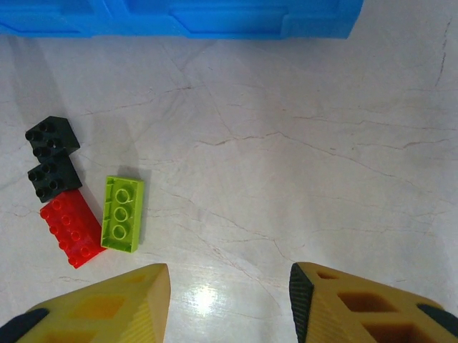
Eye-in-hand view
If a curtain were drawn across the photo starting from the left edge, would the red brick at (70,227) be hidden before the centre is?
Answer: yes
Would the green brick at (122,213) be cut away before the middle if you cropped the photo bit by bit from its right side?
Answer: no
